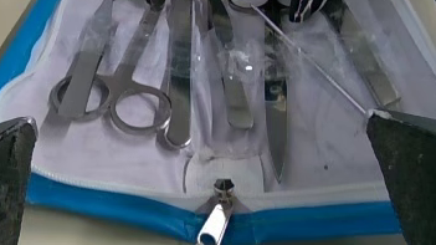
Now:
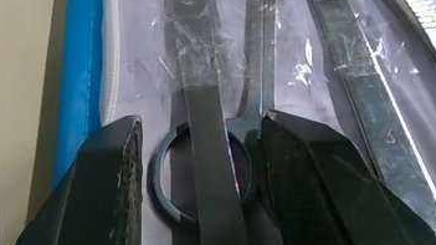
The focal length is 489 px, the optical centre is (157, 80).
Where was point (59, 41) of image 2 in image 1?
[21, 31]
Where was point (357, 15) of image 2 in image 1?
[192, 51]
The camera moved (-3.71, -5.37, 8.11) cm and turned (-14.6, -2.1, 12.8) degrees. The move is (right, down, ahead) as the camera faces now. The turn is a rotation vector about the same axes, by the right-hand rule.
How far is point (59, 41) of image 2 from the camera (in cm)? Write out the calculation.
In image 1: (21, 31)
Lens distortion: small
Corrected for the turn = (21, 31) rotated by (14.6, 2.1, -12.8) degrees = (12, -67)
Disparity in y = -67 − 41 = -108 px
Pixels from centre = -67 − 80 = -147 px
Depth = (focal length × move down − pixels from centre × move ahead) ÷ disparity = (489 × (-5.37) − (-147) × 8.11) ÷ (-108) = (-2625.93 − (-1192.17)) ÷ (-108) = -1433.76 ÷ (-108) = 13.3 cm
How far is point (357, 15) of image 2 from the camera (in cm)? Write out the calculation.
In image 1: (192, 51)
Lens distortion: small
Corrected for the turn = (192, 51) rotated by (14.6, 2.1, -12.8) degrees = (190, -88)
Disparity in x = 190 − 357 = -167 px
Pixels from centre = 190 − 157 = 33 px
Depth = (focal length × move right − pixels from centre × move ahead) ÷ disparity = (489 × (-3.71) − 33 × 8.11) ÷ (-167) = (-1814.19 − 267.63) ÷ (-167) = -2081.82 ÷ (-167) = 12.5 cm
